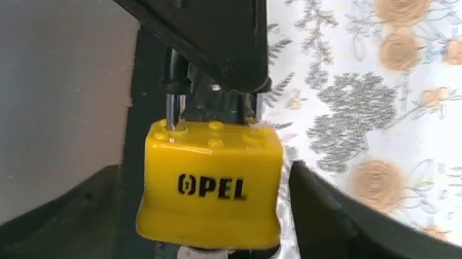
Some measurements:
Query: For my lab report, what is the width of the yellow OPEL padlock (centimetres)?
Result: about 4.2 cm
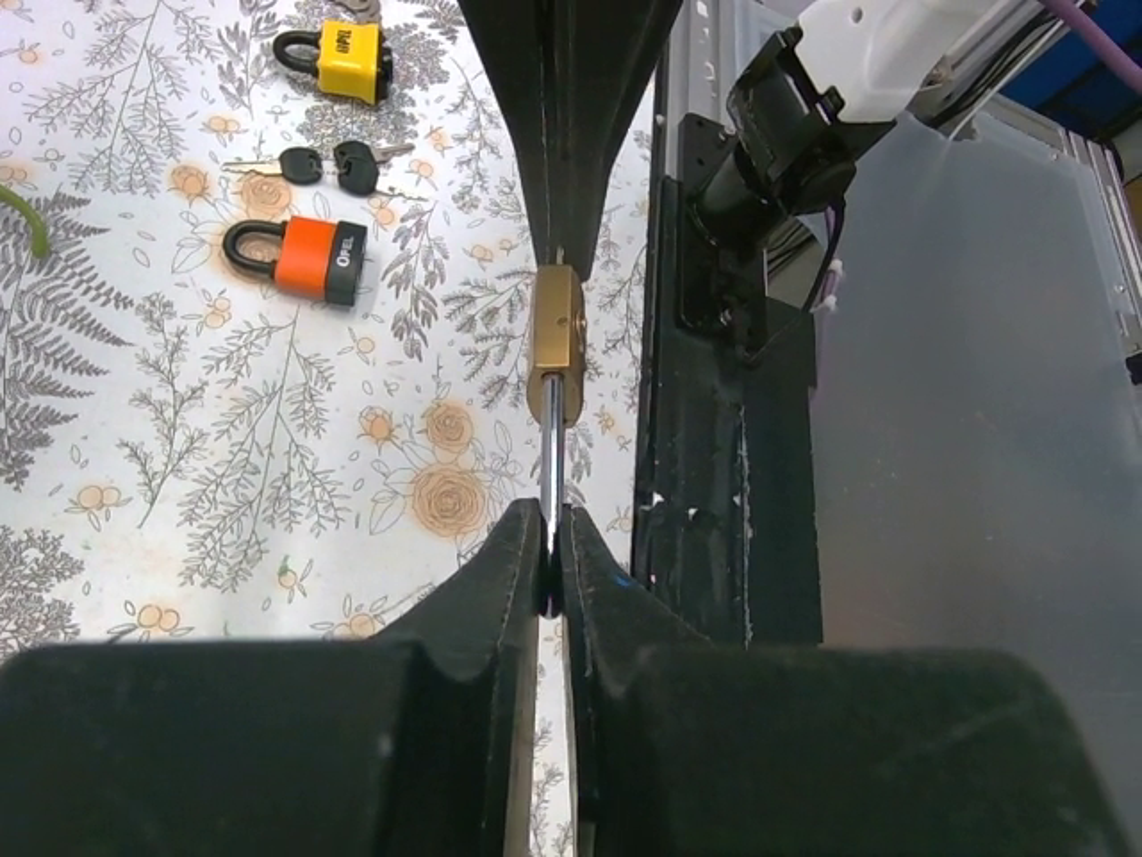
Query: For my lab report, what is the width of the small orange-bodied padlock @ (318, 263) (centimetres)?
Result: about 4.2 cm
